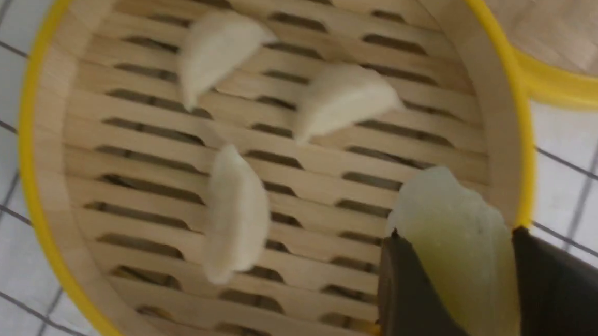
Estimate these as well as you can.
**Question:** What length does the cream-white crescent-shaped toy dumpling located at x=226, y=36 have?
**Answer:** 4.8 cm

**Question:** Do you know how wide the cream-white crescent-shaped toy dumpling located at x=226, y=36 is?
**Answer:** 3.0 cm

